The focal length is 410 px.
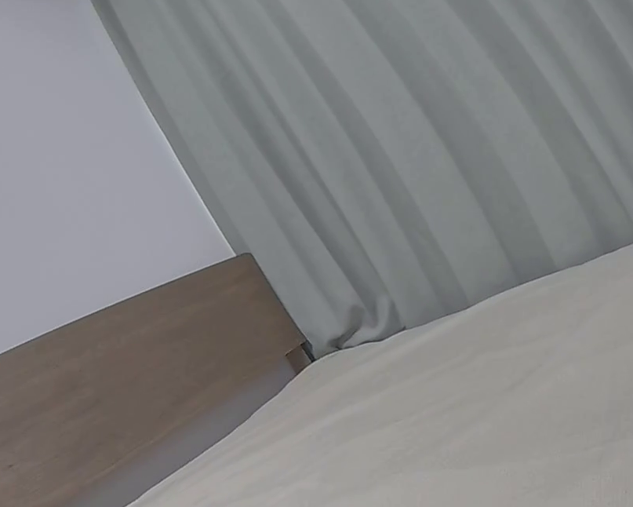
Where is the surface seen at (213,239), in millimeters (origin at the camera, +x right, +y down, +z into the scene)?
(-382, -56, 1506)

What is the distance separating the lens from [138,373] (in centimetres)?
104.7

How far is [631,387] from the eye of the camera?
0.314m

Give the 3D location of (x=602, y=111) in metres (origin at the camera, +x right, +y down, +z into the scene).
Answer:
(0.605, -0.326, 0.755)

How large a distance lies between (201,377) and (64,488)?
496 mm

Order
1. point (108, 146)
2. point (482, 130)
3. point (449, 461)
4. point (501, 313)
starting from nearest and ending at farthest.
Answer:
point (449, 461), point (501, 313), point (482, 130), point (108, 146)

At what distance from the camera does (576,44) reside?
2.468 feet

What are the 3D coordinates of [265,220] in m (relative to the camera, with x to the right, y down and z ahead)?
(-0.173, -0.115, 1.389)

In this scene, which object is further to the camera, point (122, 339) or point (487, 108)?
point (122, 339)

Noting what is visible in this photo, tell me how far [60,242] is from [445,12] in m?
1.226

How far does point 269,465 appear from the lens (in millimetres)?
641

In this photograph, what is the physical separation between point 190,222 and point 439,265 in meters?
0.897

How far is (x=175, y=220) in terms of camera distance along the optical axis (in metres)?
1.434

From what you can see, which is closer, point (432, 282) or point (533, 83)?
point (533, 83)

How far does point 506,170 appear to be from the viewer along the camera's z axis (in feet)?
2.984

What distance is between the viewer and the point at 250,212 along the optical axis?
140.8 centimetres

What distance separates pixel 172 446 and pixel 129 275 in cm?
55.3

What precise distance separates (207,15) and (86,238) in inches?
33.64

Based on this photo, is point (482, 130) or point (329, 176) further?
point (329, 176)

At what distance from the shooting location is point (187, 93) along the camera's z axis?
1.431m

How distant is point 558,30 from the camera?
0.759m

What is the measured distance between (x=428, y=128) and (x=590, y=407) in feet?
2.755

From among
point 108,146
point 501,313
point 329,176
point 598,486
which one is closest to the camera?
point 598,486
